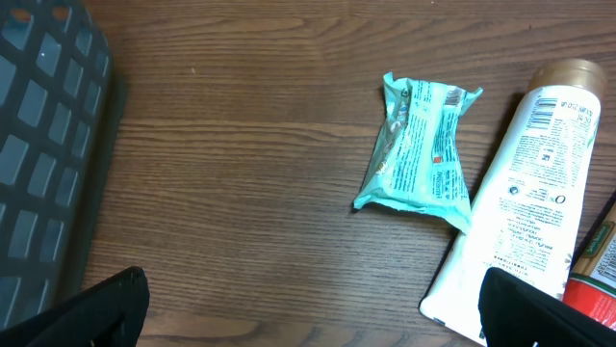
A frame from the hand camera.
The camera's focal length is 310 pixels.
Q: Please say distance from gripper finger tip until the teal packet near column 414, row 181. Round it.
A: Around 0.15 metres to the teal packet near column 414, row 181.
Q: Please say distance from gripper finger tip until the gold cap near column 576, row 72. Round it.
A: Around 0.25 metres to the gold cap near column 576, row 72.
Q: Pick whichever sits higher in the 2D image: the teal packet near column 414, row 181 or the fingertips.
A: In the 2D image, the teal packet near column 414, row 181 appears higher than the fingertips.
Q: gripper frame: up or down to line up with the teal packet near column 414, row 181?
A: You'd move down.
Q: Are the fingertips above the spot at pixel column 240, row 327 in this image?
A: Yes.
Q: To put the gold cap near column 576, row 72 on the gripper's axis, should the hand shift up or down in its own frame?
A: Go up.
